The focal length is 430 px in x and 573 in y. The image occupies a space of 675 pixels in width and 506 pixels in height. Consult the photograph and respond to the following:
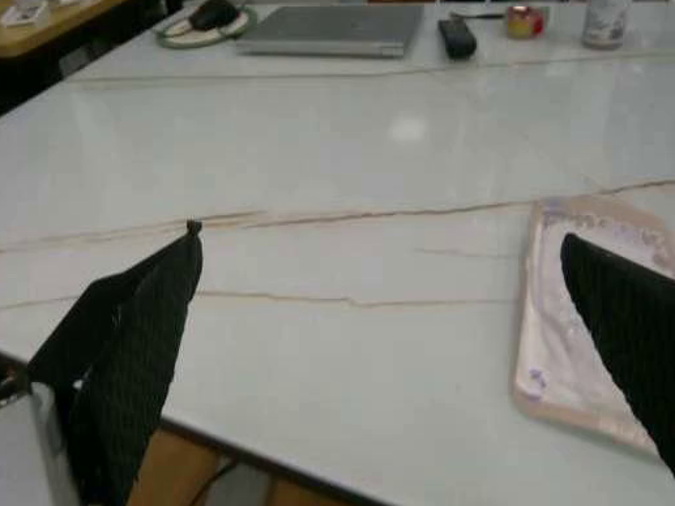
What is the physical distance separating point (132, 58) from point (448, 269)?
28.93 inches

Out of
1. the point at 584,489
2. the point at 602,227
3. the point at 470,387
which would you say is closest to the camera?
the point at 584,489

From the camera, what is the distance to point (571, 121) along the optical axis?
47.8cm

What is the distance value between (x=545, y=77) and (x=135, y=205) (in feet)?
1.74

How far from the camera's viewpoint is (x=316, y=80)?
2.079 ft

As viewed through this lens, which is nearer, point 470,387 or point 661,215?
point 470,387

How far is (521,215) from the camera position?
1.256 feet

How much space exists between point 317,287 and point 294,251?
4.6cm

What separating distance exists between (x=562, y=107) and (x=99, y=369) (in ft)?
1.80

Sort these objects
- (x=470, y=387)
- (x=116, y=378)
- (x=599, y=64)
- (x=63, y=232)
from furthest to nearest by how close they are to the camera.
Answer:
(x=599, y=64) → (x=63, y=232) → (x=470, y=387) → (x=116, y=378)

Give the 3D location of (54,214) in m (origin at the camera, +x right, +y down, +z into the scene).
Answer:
(-0.323, -0.033, 0.475)

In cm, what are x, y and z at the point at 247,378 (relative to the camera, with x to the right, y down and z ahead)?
(-6.5, 6.8, 30.6)

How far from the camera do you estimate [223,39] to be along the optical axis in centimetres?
82.1

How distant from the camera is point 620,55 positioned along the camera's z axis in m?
0.58

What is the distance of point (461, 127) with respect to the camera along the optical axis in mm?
497

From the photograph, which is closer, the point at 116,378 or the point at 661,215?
the point at 116,378

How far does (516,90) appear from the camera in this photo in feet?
1.79

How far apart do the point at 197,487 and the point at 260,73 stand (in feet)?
2.70

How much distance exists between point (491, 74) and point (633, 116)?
0.18 m

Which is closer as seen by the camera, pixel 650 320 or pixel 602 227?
pixel 650 320

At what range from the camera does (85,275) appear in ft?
1.31

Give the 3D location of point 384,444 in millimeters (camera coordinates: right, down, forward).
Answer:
(29, 89, 264)

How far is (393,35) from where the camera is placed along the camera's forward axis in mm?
676
